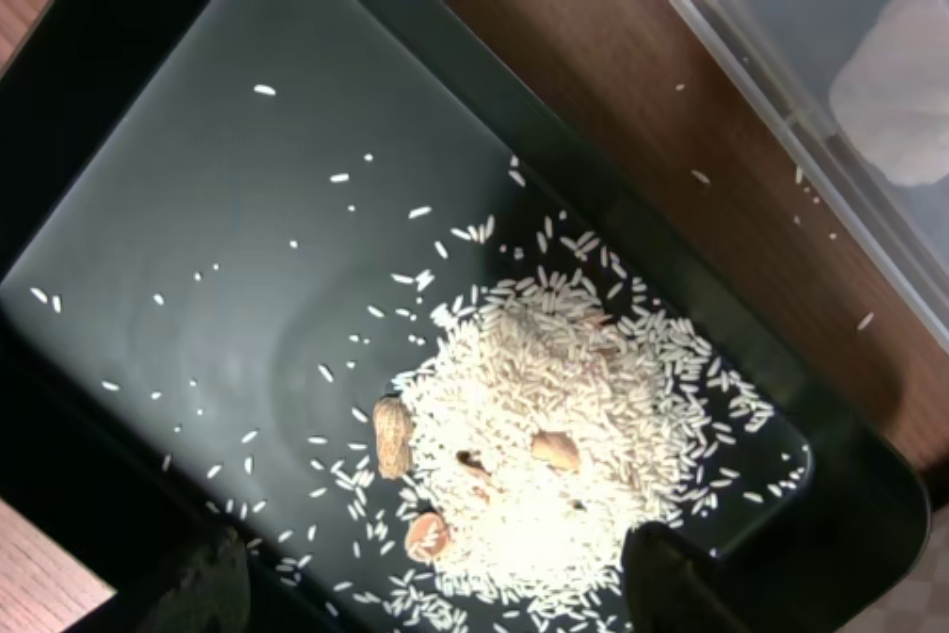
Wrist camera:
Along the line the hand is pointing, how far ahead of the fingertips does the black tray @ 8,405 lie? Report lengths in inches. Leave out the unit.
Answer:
3.9
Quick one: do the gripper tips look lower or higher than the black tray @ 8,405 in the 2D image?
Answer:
lower
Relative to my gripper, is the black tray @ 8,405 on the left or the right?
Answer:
left
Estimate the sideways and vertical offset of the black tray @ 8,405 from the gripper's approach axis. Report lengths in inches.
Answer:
5.5 to the left and 1.4 down
